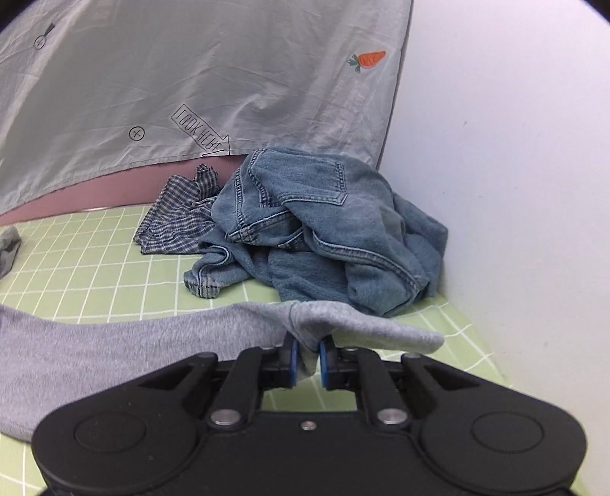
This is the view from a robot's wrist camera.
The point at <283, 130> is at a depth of 476 millimeters.
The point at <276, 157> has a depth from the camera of 361 millimeters.
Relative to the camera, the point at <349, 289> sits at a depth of 299 millimeters.
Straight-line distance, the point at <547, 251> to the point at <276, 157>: 340 millimeters.
